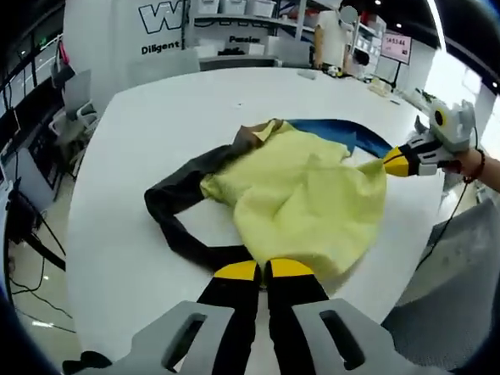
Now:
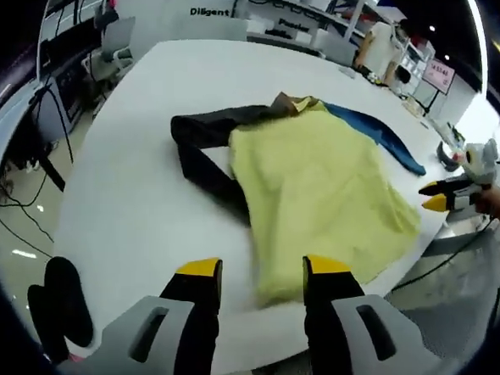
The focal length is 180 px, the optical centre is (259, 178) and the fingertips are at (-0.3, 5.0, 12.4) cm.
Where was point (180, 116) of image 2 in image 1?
[152, 189]
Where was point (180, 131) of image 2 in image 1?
[155, 206]
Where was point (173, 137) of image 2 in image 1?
[150, 213]
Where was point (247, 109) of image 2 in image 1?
[210, 154]
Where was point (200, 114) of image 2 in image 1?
[168, 177]
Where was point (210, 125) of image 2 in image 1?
[180, 186]
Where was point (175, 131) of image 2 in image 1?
[151, 208]
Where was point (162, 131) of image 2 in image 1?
[138, 203]
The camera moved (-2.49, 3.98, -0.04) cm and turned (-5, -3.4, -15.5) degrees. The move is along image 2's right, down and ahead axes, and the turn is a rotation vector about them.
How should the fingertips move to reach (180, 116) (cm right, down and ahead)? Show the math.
Match in image 1: (152, 189)
Lens distortion: too large to triangulate
Depth ~ 21.4 cm
Right of the camera ~ -10.6 cm
Down from the camera ~ -8.3 cm
From the fingertips = (right, down, depth) - fingertips = (-10.6, -8.3, 21.4) - (-0.3, 5.0, 12.4) = (-10.3, -13.3, 9.0) cm
Would the fingertips close on that exact spot? no
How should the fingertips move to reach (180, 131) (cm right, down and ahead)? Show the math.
Match in image 1: (155, 206)
Lens distortion: too large to triangulate
Depth ~ 22.0 cm
Right of the camera ~ -10.8 cm
Down from the camera ~ -6.4 cm
From the fingertips = (right, down, depth) - fingertips = (-10.8, -6.4, 22.0) - (-0.3, 5.0, 12.4) = (-10.5, -11.4, 9.6) cm
Would the fingertips close on that exact spot? no
